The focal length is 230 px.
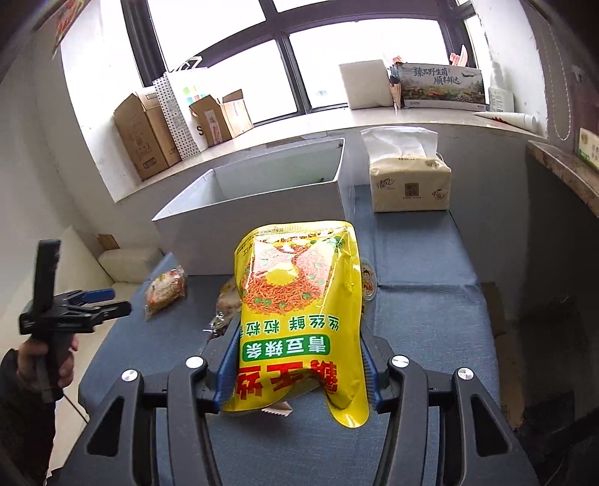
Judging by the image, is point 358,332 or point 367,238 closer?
point 358,332

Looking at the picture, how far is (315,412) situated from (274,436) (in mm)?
43

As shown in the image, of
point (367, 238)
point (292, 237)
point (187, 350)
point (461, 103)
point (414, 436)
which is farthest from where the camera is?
point (461, 103)

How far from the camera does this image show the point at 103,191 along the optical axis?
72.8 centimetres

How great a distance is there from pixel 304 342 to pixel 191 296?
11.84 inches

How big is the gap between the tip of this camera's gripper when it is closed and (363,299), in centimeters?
13.8

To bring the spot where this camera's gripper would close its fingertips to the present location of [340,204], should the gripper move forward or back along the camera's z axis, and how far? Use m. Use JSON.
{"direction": "forward", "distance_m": 0.100}

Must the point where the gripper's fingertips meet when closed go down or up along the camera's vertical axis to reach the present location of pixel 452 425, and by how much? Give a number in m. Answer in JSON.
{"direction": "down", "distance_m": 0.018}

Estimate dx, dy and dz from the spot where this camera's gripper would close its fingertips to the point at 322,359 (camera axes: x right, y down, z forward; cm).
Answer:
(1.0, 0.3, -4.5)

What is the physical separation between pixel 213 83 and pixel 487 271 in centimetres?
135.5

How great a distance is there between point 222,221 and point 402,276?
23.1 cm

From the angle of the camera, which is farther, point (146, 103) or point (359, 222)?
point (146, 103)

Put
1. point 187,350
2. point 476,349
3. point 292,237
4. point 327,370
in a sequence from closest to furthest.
point 327,370 < point 292,237 < point 476,349 < point 187,350

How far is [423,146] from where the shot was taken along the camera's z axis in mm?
293

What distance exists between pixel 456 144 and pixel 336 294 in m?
0.463

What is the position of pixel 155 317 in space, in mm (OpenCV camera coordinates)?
(-226, 96, 316)

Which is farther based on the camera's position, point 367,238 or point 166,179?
point 166,179

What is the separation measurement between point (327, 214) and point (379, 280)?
101 millimetres

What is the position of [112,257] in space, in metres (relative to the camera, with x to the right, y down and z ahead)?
(-0.987, -0.006, 0.954)

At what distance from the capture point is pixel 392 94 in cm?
53.5

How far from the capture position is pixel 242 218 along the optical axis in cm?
26.8

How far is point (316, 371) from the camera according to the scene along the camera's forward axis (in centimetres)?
8.0

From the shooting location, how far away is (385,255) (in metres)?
0.289

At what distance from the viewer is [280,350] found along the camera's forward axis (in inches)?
3.39

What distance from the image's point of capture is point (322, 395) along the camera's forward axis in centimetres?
17.9

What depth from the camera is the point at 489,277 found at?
51.6 centimetres

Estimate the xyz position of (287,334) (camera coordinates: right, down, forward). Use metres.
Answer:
(-0.003, 0.031, 0.090)
